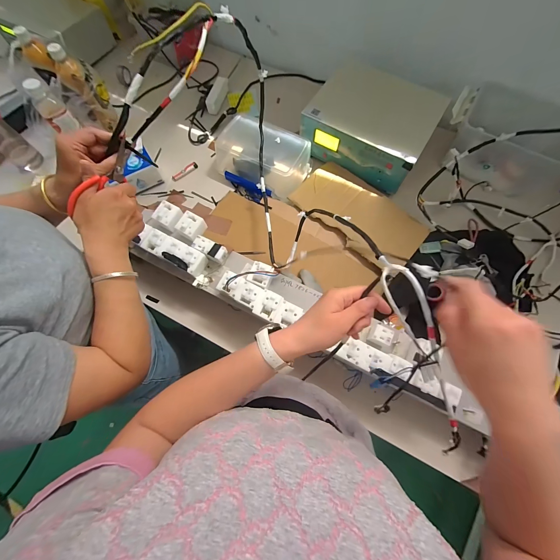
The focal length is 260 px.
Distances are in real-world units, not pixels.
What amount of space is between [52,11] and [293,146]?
1.02 meters

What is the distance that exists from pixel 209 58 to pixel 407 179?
80.0 cm

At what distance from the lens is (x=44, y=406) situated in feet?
0.94

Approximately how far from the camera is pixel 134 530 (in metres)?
0.18

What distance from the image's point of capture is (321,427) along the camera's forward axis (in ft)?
1.09

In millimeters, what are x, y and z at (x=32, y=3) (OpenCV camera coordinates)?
(-839, -939, 877)

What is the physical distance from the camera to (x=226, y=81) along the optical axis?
2.797 feet

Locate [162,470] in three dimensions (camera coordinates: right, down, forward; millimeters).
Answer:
(-99, 161, 218)

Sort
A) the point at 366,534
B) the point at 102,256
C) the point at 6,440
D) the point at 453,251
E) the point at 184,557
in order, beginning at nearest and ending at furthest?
the point at 184,557
the point at 366,534
the point at 6,440
the point at 102,256
the point at 453,251

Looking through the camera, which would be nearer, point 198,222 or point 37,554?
point 37,554

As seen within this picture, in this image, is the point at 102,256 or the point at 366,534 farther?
the point at 102,256

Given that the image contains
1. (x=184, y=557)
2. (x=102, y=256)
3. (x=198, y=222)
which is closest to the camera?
(x=184, y=557)

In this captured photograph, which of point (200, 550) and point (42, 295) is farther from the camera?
point (42, 295)

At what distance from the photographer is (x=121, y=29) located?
940 mm

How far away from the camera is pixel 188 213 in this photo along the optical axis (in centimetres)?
58.2

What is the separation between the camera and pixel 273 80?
85.0cm

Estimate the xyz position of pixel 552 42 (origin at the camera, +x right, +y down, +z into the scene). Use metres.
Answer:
(0.685, -0.598, 0.650)

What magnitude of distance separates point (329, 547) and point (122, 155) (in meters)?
0.53

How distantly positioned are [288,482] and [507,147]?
0.91 m

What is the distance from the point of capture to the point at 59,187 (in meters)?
0.40

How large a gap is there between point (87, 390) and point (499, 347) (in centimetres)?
45.0

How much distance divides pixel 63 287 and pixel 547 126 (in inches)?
45.73

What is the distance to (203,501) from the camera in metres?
0.20
